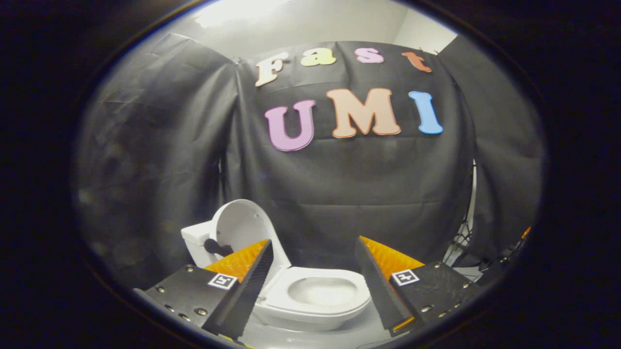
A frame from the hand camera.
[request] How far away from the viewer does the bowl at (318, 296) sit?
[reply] 481 millimeters
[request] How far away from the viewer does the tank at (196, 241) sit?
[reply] 326 millimeters
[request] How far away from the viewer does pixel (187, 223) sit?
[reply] 559 millimeters
